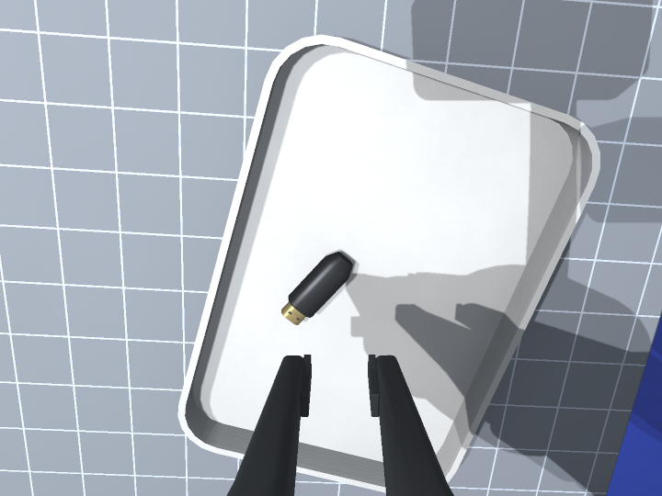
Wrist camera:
The distance from the camera to the tray @ (416, 239) comes out to 27 cm.
From the lens, the point at (526, 247) is about 27 cm away.
The distance between the lens and the plug @ (317, 287) is 26 cm.
For the point at (176, 435) versus the point at (528, 223), closer to the camera is the point at (528, 223).
By my estimate, the point at (468, 160) is 26 cm from the camera.
The point at (630, 363) and the point at (565, 93) differ in depth, and the closer of them is the point at (565, 93).
The point at (175, 62) has a depth from the camera of 24 cm.
